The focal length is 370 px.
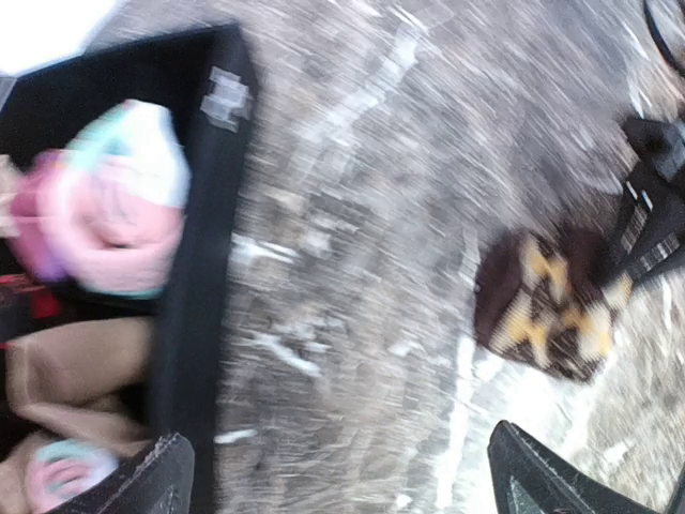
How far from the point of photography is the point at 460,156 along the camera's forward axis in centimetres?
23.7

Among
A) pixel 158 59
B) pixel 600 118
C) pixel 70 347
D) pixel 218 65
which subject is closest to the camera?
pixel 70 347

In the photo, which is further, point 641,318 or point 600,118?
point 600,118

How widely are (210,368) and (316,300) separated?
0.245 ft

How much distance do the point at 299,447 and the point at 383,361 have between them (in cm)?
7.3

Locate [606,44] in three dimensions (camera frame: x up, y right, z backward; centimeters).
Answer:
(21.8, 27.8, -25.8)

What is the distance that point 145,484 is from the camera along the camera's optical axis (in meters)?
0.07

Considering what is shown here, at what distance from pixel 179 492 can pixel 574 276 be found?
234 millimetres

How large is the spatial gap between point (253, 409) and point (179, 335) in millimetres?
79

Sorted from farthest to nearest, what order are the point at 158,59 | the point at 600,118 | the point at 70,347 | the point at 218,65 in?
the point at 600,118 > the point at 158,59 > the point at 218,65 > the point at 70,347

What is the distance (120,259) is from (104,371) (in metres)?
0.06

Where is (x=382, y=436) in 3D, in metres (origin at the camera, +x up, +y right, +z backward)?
(-0.104, 0.029, -0.197)

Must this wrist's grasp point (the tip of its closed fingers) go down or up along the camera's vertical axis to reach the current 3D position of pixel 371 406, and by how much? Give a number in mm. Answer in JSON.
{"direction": "down", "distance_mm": 32}

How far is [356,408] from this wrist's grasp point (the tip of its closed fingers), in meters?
0.12

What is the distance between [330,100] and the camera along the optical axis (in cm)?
25.7

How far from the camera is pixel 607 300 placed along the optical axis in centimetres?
17.2

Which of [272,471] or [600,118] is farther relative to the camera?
[600,118]

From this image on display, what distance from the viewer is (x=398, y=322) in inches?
8.39

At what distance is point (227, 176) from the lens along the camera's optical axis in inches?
7.94

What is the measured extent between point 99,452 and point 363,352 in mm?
153

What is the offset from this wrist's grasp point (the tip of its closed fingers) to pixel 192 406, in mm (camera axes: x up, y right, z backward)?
(-21, -74, -74)

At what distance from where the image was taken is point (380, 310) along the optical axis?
21.6cm

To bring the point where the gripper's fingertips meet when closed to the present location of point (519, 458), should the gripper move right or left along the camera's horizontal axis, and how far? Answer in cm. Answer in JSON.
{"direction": "right", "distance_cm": 4.3}

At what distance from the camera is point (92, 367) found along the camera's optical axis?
0.15 m

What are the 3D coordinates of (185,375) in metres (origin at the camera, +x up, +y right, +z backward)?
(-0.056, -0.071, -0.161)

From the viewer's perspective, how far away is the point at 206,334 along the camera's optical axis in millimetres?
184
